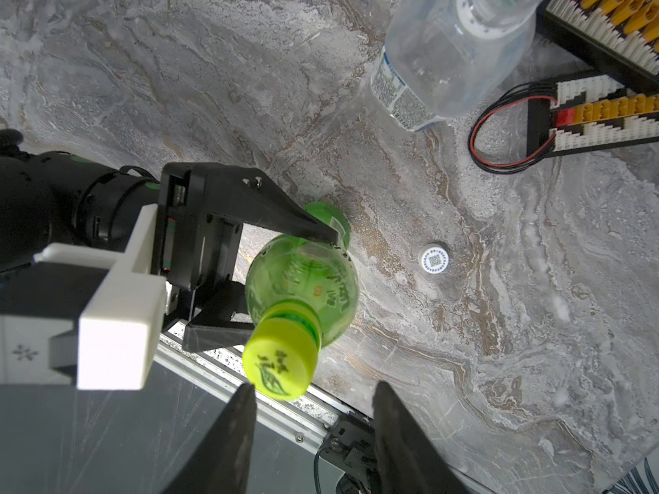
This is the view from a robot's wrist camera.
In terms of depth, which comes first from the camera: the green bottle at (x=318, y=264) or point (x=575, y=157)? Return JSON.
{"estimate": "green bottle at (x=318, y=264)"}
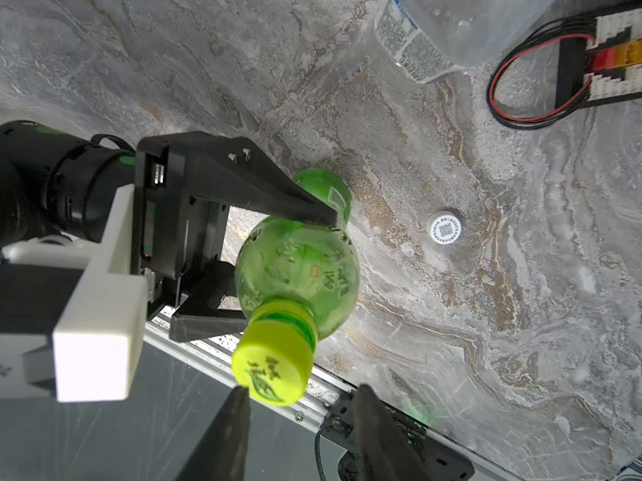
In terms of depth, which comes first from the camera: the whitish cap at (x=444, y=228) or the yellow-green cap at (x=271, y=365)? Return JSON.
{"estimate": "yellow-green cap"}
